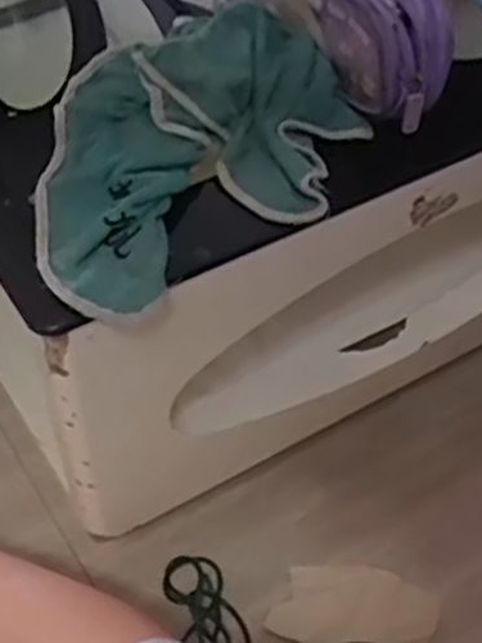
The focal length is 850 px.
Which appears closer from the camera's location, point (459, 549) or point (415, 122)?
point (415, 122)

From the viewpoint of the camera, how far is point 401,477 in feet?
3.014

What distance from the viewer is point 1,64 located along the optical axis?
80.7 centimetres

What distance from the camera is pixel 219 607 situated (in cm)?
82.6

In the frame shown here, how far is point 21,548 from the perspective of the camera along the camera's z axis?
0.889m

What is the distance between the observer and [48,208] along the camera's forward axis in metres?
0.586

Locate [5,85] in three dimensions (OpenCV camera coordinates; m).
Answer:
(-0.207, -0.204, 0.791)

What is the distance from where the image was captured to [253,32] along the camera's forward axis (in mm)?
631

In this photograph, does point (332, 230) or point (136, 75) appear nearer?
point (136, 75)

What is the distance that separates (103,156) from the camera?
595mm

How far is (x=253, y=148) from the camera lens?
0.619 meters

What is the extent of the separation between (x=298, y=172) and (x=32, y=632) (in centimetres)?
42.7

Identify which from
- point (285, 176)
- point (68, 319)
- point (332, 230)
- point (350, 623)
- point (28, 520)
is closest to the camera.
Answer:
point (68, 319)

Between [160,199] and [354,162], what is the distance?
16.8 centimetres

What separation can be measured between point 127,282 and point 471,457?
0.540 m

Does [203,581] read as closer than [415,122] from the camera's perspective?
No

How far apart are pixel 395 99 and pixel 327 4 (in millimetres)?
77

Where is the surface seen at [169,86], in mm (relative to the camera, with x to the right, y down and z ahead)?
(-49, -158, 617)

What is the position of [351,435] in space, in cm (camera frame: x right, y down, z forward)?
(12.2, 12.6, 92.8)

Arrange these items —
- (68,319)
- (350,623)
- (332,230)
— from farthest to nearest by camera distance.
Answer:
(350,623), (332,230), (68,319)

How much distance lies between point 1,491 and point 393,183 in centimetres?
54.6

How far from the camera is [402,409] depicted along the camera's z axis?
3.073 ft

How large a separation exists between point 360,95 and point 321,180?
81 mm
